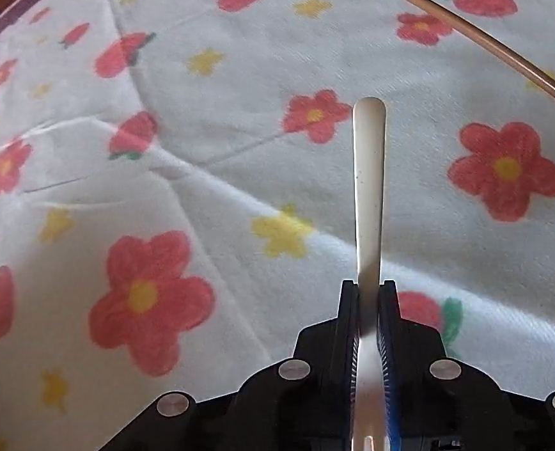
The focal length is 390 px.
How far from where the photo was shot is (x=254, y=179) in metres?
0.188

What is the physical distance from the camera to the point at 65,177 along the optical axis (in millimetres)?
225

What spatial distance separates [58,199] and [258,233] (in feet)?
0.455

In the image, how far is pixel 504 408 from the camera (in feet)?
0.199

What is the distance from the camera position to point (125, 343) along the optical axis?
0.555 feet

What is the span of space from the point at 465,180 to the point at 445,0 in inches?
5.74

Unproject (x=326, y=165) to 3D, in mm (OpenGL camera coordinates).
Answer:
(23, 28, -182)

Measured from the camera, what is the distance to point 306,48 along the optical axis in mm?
220

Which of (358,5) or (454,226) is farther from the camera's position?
(358,5)

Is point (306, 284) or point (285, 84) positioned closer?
point (306, 284)

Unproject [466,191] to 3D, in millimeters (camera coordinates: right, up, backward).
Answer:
(83, 14, -159)

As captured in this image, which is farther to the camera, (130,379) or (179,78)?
(179,78)

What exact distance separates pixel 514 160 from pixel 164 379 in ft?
0.617

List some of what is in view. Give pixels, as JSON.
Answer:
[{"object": "cream plastic fork", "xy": [367, 176]}, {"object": "chopstick", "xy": [493, 45]}]

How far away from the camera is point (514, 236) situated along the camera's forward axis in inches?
5.69

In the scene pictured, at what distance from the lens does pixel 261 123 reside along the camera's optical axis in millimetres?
202

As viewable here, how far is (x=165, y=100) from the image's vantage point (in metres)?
0.229

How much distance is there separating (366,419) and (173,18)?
29.6 cm
